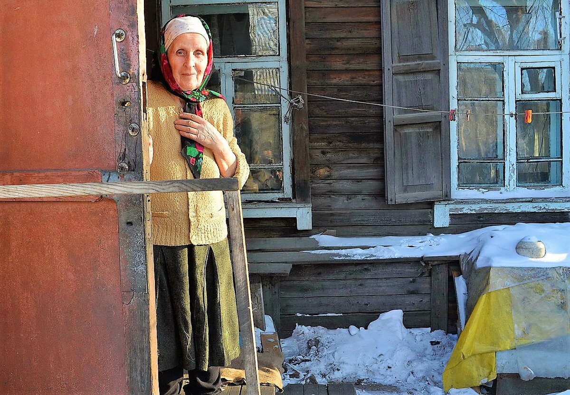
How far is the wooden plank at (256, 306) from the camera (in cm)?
372.5
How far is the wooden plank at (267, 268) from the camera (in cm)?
385.5
